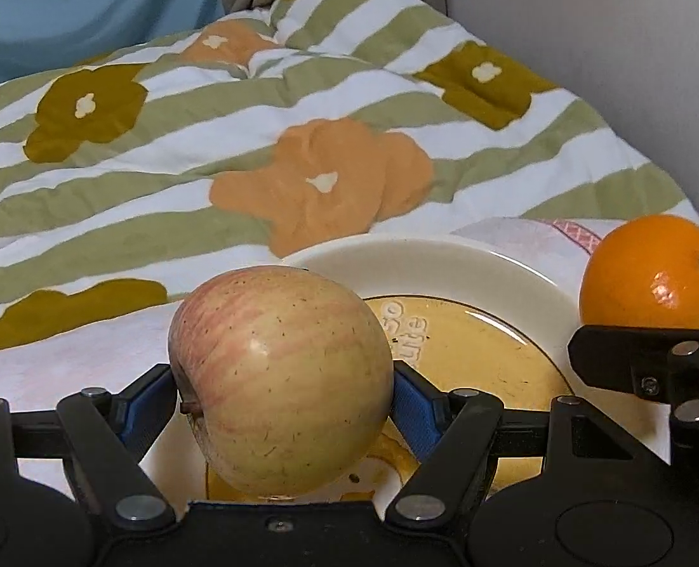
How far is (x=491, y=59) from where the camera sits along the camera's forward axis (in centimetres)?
73.7

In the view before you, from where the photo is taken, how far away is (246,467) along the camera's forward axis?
113 millimetres

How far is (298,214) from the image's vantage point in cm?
55.0

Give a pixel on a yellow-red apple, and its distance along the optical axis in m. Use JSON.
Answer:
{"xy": [280, 382], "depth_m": 0.109}

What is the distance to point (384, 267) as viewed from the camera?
22.8 centimetres

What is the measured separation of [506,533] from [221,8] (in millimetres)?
1422

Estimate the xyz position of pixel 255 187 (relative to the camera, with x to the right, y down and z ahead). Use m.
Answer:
(-0.117, -0.121, 0.582)

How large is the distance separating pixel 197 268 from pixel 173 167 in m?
0.207

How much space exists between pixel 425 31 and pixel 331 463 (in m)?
0.890

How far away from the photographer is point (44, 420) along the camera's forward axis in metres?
0.083

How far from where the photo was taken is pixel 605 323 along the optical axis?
0.127m

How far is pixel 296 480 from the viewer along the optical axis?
116mm

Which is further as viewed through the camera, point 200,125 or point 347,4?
point 347,4

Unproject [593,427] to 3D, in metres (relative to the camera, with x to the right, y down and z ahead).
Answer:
(0.052, 0.030, 0.088)

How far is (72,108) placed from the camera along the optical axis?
69.3 centimetres

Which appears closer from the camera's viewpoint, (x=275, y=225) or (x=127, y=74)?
(x=275, y=225)

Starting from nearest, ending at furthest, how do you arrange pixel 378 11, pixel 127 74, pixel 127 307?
pixel 127 307 < pixel 127 74 < pixel 378 11

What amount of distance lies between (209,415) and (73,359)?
160 mm
